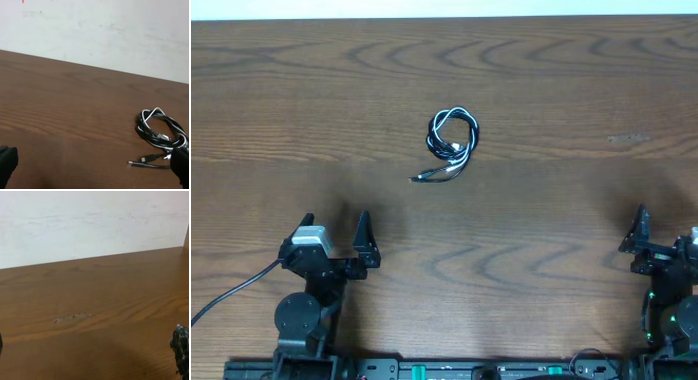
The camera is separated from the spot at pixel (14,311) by 14.8 inches.
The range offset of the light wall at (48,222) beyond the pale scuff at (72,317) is 6.8 inches.
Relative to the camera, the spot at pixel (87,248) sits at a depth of 23.8 inches.
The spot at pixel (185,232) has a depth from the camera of 26.7 inches.
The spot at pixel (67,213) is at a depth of 20.8 inches.
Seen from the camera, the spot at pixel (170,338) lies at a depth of 12.2 inches.
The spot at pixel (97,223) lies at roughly 22.5 inches from the camera.
